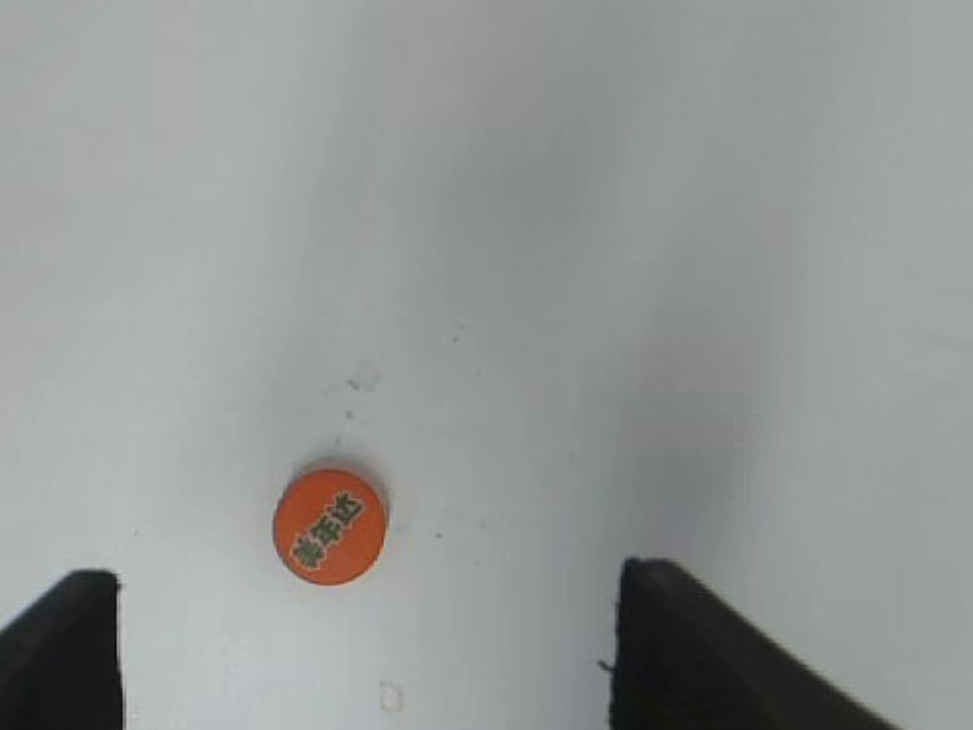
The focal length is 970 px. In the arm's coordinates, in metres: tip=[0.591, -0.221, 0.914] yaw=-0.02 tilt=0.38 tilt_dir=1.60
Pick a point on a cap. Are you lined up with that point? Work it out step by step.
Cap: at (331, 519)
Spot straight below the gripper: (375, 519)
Offset right in the image ≈ -0.010 m
Offset up in the image ≈ 0.001 m
Image right, in the arm's axes = (cos(yaw), sin(yaw)) = (cos(-0.02), sin(-0.02)) = (1.000, -0.020)
Image up, in the arm's axes = (-sin(yaw), cos(yaw)) = (0.020, 1.000)
Move = offset right × image right + offset up × image up = -0.010 × (1.000, -0.020) + 0.001 × (0.020, 1.000) = (-0.010, 0.001) m
Target = tip + move = (0.591, -0.221) + (-0.010, 0.001) = (0.581, -0.220) m
Length of the move = √((-0.010)² + 0.001²) = 0.010 m
Lined up (within 0.02 m)? 0.010 < 0.02, so yes
